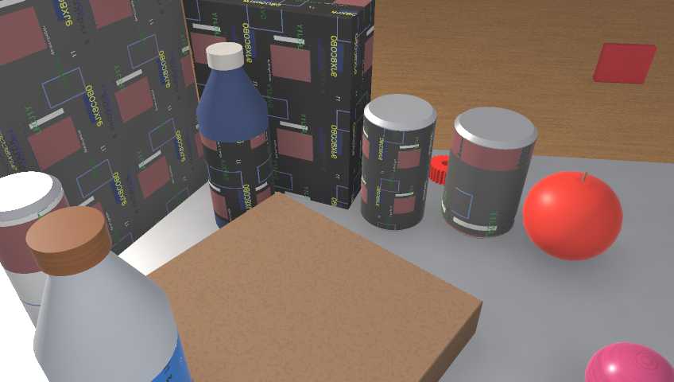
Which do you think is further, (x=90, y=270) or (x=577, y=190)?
(x=577, y=190)

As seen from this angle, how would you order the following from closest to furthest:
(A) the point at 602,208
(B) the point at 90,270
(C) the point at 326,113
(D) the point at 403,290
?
(B) the point at 90,270 → (D) the point at 403,290 → (A) the point at 602,208 → (C) the point at 326,113

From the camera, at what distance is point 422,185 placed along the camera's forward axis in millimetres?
486

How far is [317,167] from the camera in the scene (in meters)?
0.522

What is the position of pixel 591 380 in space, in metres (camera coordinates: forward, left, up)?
(0.339, -0.169, -0.126)

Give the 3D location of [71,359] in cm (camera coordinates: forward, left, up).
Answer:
(22.1, 11.5, -7.3)

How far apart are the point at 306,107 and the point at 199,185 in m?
0.165

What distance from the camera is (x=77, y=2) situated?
375 mm

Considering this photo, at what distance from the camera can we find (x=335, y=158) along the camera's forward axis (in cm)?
50.7

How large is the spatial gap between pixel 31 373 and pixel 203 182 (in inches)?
9.94

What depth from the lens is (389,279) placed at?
406 mm

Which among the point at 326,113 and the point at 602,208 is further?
the point at 326,113

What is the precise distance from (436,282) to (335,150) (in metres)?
0.170

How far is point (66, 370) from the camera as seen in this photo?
0.730ft

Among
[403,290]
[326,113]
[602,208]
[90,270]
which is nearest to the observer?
[90,270]

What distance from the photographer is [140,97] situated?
454mm

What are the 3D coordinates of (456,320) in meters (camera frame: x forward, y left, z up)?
(0.374, -0.087, -0.094)

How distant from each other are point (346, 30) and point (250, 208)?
18.5 cm

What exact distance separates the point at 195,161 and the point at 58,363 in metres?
0.345

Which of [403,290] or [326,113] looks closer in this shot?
[403,290]

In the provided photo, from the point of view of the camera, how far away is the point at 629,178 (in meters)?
0.587

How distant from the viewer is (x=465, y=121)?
0.468 meters

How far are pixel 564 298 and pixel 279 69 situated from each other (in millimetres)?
325
